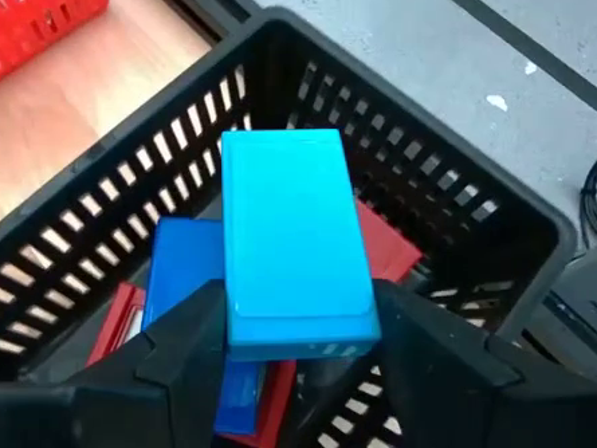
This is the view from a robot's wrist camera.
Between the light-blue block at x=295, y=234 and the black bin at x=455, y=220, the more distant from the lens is the black bin.
